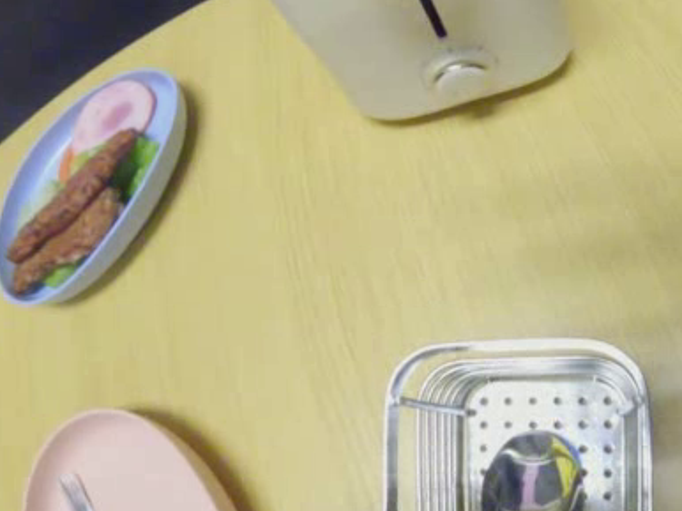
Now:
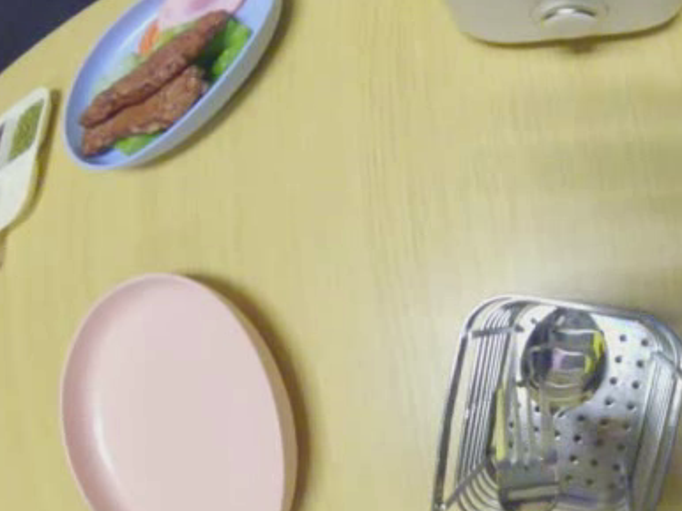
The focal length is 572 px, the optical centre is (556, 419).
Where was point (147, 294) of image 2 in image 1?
[91, 429]
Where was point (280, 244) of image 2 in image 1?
[214, 362]
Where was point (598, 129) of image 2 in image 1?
[514, 193]
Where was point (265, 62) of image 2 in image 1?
[178, 176]
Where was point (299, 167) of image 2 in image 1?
[222, 279]
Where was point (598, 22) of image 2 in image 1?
[489, 75]
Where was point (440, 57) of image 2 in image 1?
[345, 147]
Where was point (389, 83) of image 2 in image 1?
[299, 182]
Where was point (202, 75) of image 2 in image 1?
[118, 196]
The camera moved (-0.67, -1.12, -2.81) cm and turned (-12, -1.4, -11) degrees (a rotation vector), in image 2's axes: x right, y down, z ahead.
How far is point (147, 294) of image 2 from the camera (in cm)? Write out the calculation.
Match in image 1: (91, 429)
Lens distortion: too large to triangulate
Depth ~ 27.9 cm
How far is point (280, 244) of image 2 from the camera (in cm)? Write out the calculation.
Match in image 1: (214, 362)
Lens distortion: too large to triangulate
Depth ~ 28.9 cm
